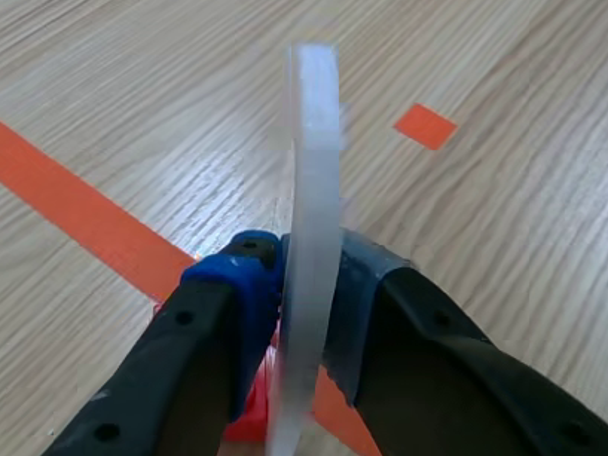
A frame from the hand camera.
Query: depth from camera for the white leaf card at column 306, row 223
Result: 9.3 centimetres
Query: What distance separates the surface at column 146, row 303 from the camera?
Result: 17.9 centimetres
Query: So how far away from us is the surface at column 540, row 214 in this picture?
Result: 21.5 centimetres
Query: Figure out whether the surface at column 347, row 214 or the surface at column 100, row 330 is nearer the camera.
Result: The surface at column 100, row 330
Query: Camera-to-surface at column 577, row 361 range?
Result: 18.3 centimetres
Query: Quick one: depth of the surface at column 311, row 238?
Result: 9.3 centimetres
Query: depth of the surface at column 33, row 311
Result: 17.4 centimetres
Query: Based on this photo, what's the distance between the white leaf card at column 306, row 223 and the surface at column 347, row 214?
Result: 11.5 centimetres
